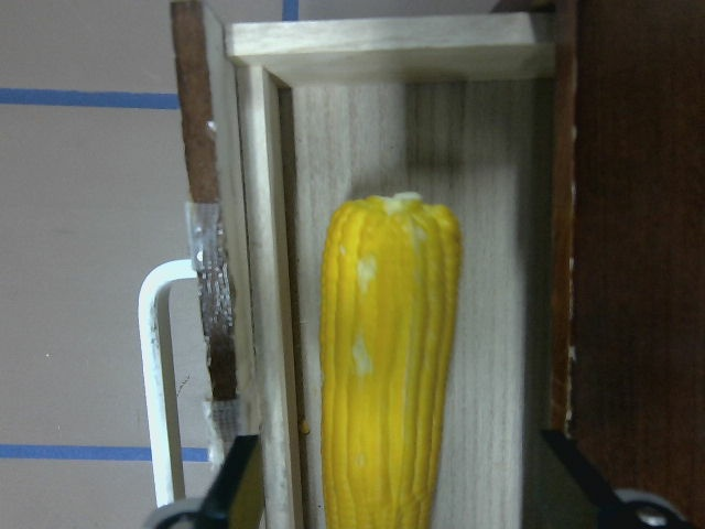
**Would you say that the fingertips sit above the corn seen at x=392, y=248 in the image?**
No.

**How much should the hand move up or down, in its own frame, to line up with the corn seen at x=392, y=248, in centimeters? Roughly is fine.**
You'd move 6 centimeters up.

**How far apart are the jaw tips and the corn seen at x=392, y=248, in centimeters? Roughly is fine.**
The gap is 7 centimeters.

